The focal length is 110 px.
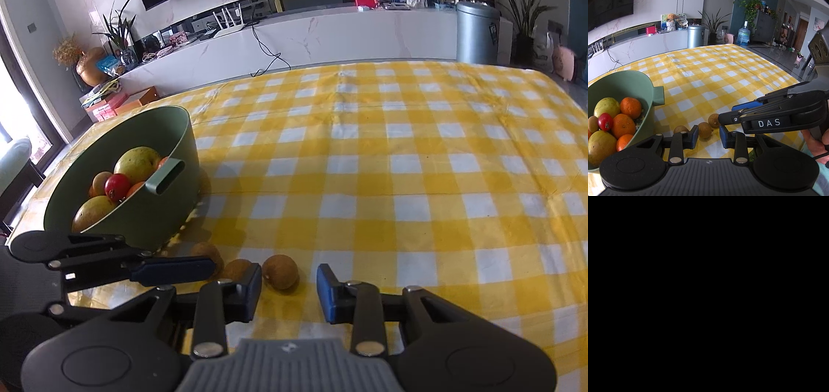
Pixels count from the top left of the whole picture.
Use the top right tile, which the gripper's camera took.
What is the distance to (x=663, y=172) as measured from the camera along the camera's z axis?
4.8cm

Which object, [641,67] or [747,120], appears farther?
[641,67]

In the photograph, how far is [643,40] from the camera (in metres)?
1.18

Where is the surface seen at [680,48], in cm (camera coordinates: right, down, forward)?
(-44.7, -82.9, 161.4)

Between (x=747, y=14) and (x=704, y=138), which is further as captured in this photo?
(x=747, y=14)

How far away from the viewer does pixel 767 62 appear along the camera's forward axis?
1.650 feet

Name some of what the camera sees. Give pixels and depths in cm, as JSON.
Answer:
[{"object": "green bowl", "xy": [633, 78], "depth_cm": 18.0}]

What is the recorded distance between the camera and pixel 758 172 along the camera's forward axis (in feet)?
0.15

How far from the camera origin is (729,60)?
1.445 ft

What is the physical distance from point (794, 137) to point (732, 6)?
8.809 ft

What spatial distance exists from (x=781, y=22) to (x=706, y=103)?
4905 millimetres

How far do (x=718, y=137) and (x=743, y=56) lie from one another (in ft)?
1.42

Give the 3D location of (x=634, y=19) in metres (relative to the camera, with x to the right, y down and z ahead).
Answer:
(-1.089, -1.187, 1.040)

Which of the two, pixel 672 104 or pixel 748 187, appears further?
pixel 672 104

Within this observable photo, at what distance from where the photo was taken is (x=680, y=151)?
0.07m

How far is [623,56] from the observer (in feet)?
3.65

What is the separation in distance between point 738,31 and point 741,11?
545 mm

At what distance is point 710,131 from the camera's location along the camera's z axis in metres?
0.18
